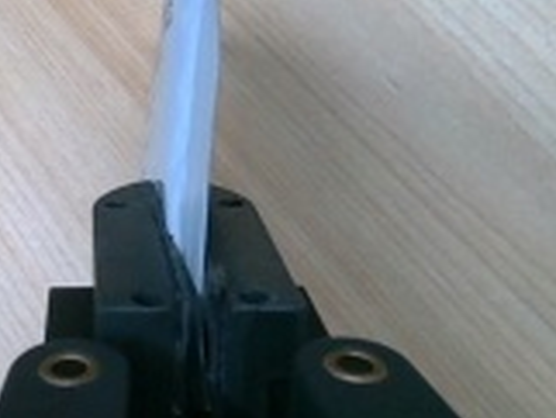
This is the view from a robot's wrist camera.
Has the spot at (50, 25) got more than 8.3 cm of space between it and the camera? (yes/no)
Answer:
yes
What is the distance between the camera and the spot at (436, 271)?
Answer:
The spot at (436, 271) appears at a camera distance of 14.3 cm.
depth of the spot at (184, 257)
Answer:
The camera is separated from the spot at (184, 257) by 9.0 cm.
